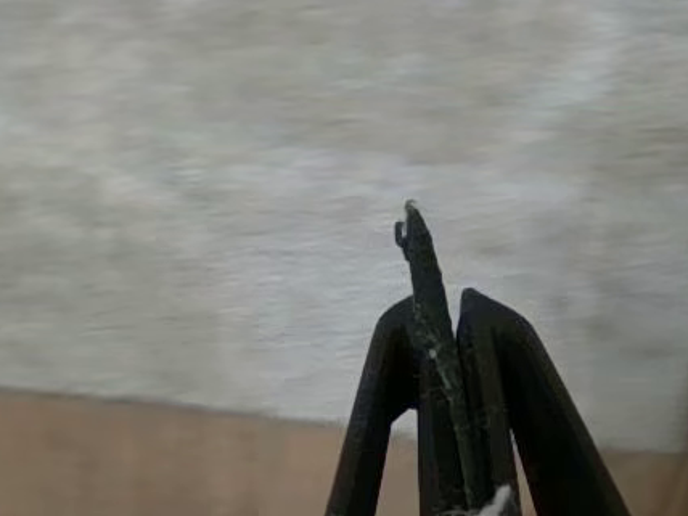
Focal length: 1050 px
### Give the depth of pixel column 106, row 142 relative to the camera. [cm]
about 46.5 cm

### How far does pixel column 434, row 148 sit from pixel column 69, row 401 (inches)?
about 8.5 in

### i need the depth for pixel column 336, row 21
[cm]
about 44.3 cm

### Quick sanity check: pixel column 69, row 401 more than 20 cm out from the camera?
yes

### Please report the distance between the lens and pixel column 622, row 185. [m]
about 0.450 m

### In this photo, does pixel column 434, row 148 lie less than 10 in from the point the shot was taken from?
no

